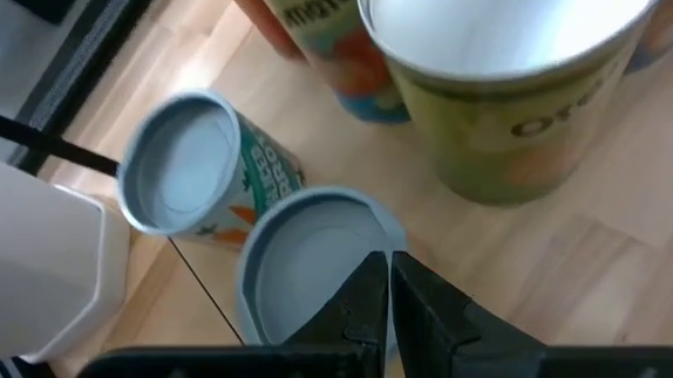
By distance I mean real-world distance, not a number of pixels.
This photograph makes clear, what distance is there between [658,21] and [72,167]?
446mm

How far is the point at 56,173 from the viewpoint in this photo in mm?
378

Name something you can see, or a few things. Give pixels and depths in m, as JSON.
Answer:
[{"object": "can", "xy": [310, 262], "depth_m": 0.143}]

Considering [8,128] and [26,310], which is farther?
[26,310]

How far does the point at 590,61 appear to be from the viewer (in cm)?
8.6

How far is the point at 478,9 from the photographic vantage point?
3.82 inches

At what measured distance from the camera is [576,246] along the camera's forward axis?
0.635 feet

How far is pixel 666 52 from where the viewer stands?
19.9 cm

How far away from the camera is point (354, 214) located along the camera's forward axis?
5.57 inches

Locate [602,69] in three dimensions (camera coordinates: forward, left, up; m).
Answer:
(0.091, -0.066, 0.030)

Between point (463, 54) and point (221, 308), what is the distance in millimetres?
236

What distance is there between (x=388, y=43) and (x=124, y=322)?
0.974 feet

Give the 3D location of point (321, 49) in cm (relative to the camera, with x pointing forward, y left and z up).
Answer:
(15.8, 0.6, 5.7)

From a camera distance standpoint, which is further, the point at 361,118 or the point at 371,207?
the point at 361,118

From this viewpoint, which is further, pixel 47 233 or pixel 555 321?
pixel 47 233

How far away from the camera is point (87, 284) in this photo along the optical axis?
10.30 inches

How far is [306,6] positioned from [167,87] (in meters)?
0.265

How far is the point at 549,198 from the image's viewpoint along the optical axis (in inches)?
8.09
